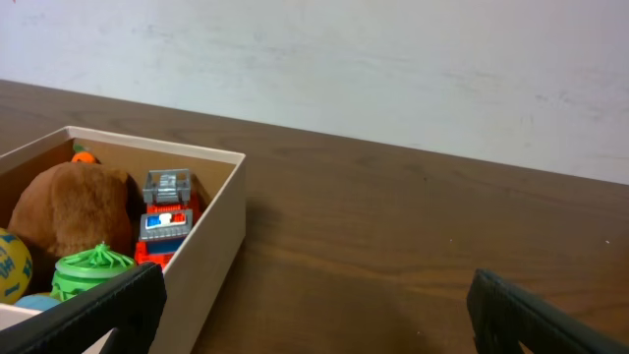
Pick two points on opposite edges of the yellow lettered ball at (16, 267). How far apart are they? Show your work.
Real span: about 4.1 cm
Edge pixels: (16, 236), (16, 300)
Span in pixels = 300 - 236 = 64 px
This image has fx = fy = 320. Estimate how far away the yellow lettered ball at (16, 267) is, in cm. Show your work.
Depth = focal length * real span / span in pixels = 320 * 4.1 / 64 = 20.5 cm
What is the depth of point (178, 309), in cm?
19.7
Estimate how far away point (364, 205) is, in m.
0.429
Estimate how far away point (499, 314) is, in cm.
7.8
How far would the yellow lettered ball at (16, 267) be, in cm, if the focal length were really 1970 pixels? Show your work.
Depth = focal length * real span / span in pixels = 1970 * 4.1 / 64 = 126.2 cm
